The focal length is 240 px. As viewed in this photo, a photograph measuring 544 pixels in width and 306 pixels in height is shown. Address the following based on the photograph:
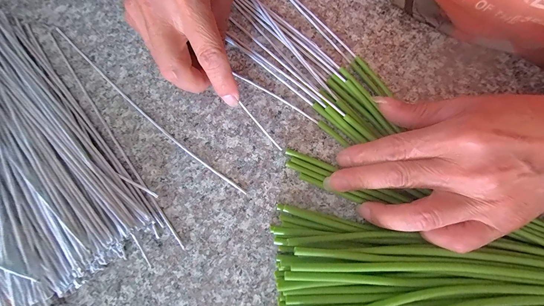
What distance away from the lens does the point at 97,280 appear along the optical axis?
19.3 cm

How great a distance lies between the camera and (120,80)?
23.1 centimetres

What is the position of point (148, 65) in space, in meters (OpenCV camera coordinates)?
(-0.121, -0.085, 0.234)

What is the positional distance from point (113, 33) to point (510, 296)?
0.39m

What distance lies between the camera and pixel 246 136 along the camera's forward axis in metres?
0.22

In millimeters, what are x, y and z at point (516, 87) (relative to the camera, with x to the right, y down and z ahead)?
(238, -63, 233)

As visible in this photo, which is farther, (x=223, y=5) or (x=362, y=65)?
(x=362, y=65)

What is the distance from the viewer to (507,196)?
14.4 cm

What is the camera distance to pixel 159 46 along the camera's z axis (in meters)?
0.17

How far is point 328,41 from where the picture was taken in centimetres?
24.2

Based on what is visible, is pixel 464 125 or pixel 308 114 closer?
pixel 464 125

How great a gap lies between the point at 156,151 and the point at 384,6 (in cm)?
27.1

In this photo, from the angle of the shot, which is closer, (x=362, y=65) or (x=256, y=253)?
(x=256, y=253)

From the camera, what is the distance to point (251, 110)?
226 mm

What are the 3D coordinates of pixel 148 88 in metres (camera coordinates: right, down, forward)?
(-0.118, -0.061, 0.229)

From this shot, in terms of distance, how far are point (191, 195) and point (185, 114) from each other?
76 millimetres

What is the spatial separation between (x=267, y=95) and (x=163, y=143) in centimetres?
10.6

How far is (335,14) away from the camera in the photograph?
24.9 centimetres

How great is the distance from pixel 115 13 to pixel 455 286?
37.8 cm

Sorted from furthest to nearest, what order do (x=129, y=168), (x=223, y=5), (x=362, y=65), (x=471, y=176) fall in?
(x=362, y=65), (x=129, y=168), (x=223, y=5), (x=471, y=176)

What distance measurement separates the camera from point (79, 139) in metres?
0.21

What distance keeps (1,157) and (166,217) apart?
13.3 centimetres

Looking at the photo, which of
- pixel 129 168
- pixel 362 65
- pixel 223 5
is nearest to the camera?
pixel 223 5
